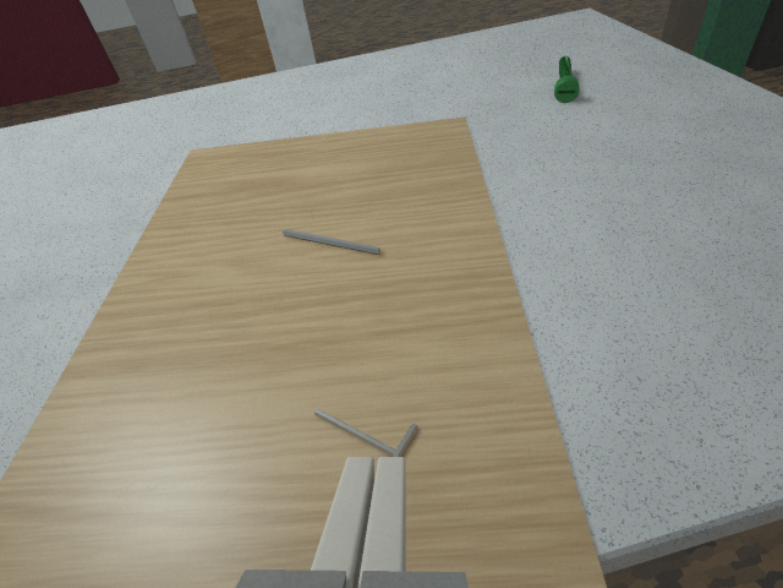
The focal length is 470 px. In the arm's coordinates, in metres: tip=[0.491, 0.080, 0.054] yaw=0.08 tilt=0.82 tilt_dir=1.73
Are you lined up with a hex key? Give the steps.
Hex key: pixel (367, 437)
Where the gripper would land if lowered straight down: (397, 555)
Gap right in the picture ≈ -0.015 m
Gap up in the picture ≈ 0.050 m
Picture right, in the arm's axes = (cos(yaw), sin(yaw)) = (cos(0.08), sin(0.08)) = (0.997, 0.080)
Picture up, in the arm's axes = (-sin(yaw), cos(yaw)) = (-0.080, 0.997)
Move = gap right · picture right + gap up · picture up = -0.015 · (0.997, 0.080) + 0.050 · (-0.080, 0.997) = (-0.019, 0.049) m
Target = tip + move = (0.491, 0.080) + (-0.019, 0.049) = (0.472, 0.129) m
Distance to move = √((-0.019)² + 0.049²) = 0.053 m
Lined up (within 0.02 m)? 0.053 ≥ 0.02, so no
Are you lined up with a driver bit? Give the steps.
Driver bit: pixel (332, 241)
Where the gripper would land if lowered straight down: (397, 555)
Gap right in the picture ≈ -0.048 m
Gap up in the picture ≈ 0.202 m
Picture right, in the arm's axes = (cos(yaw), sin(yaw)) = (cos(0.08), sin(0.08)) = (0.997, 0.080)
Picture up, in the arm's axes = (-sin(yaw), cos(yaw)) = (-0.080, 0.997)
Move = gap right · picture right + gap up · picture up = -0.048 · (0.997, 0.080) + 0.202 · (-0.080, 0.997) = (-0.064, 0.198) m
Target = tip + move = (0.491, 0.080) + (-0.064, 0.198) = (0.427, 0.278) m
Distance to move = √((-0.064)² + 0.198²) = 0.208 m
Lined up (within 0.02 m)? 0.208 ≥ 0.02, so no
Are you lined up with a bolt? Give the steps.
Bolt: pixel (567, 83)
Where the gripper would land if lowered straight down: (397, 555)
Gap right in the picture ≈ 0.159 m
Gap up in the picture ≈ 0.395 m
Picture right, in the arm's axes = (cos(yaw), sin(yaw)) = (cos(0.08), sin(0.08)) = (0.997, 0.080)
Picture up, in the arm's axes = (-sin(yaw), cos(yaw)) = (-0.080, 0.997)
Move = gap right · picture right + gap up · picture up = 0.159 · (0.997, 0.080) + 0.395 · (-0.080, 0.997) = (0.127, 0.407) m
Target = tip + move = (0.491, 0.080) + (0.127, 0.407) = (0.618, 0.487) m
Distance to move = √(0.127² + 0.407²) = 0.426 m
Lined up (within 0.02 m)? 0.426 ≥ 0.02, so no
